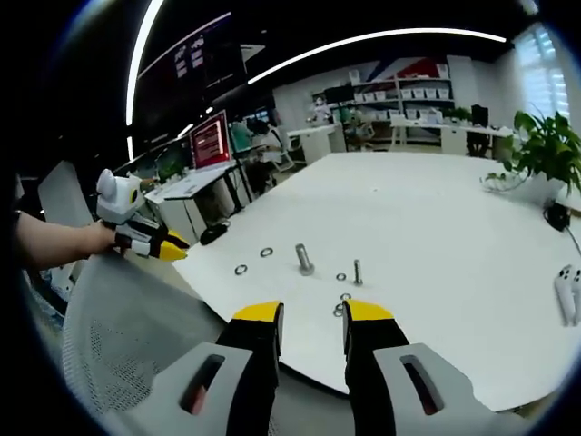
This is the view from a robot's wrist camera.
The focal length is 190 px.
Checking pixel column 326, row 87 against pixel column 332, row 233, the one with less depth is pixel column 332, row 233.
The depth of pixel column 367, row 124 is 163.4 in.
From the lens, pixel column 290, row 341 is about 10.0 in away.
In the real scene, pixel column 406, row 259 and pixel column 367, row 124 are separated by 184.0 in, point to point.
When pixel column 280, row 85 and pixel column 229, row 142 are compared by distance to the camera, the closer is pixel column 229, row 142.
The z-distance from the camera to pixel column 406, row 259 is 13.5 in.
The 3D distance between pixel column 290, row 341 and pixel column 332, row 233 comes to 11.3 in.
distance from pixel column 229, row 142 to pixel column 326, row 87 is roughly 202.2 in
